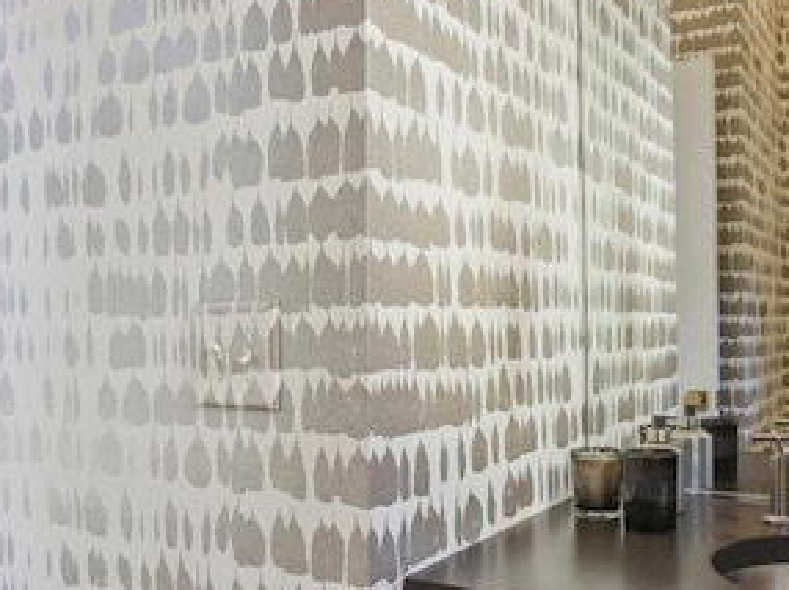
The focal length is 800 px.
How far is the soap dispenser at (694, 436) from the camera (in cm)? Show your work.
Edges: (686, 389), (696, 495)
Physical size ~ 19.9 cm
Size in the image = sqrt((696 - 686)**2 + (495 - 389)**2) = 106 px
Depth = focal length * physical size / size in the image = 800 * 19.9 / 106 = 150.2 cm
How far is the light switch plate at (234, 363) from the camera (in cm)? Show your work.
Edges: (240, 301), (240, 411)
Physical size ~ 14.5 cm
Size in the image = 411 - 301 = 110 px
Depth = focal length * physical size / size in the image = 800 * 14.5 / 110 = 105.5 cm
